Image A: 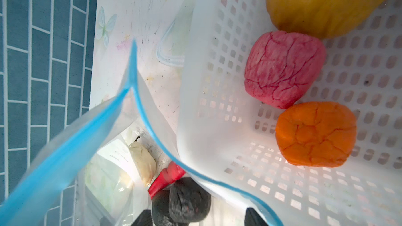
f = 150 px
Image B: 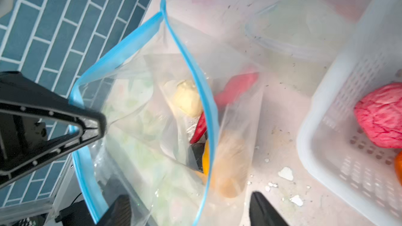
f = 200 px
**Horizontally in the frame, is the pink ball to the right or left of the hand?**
right

